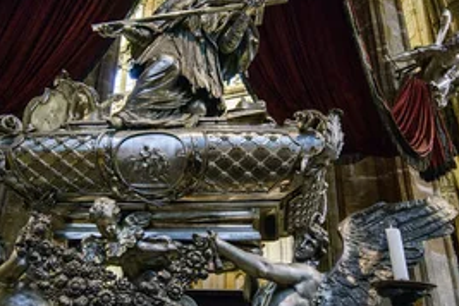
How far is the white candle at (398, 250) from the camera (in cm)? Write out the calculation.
Edges: (392, 226), (401, 280)
Actual size: about 18.5 cm
Size in pixels = sqrt((401 - 392)^2 + (280 - 226)^2) = 55 px
Focal length: about 540 px
Distance = focal length * actual size / size in pixels = 540 * 18.5 / 55 = 181.6 cm
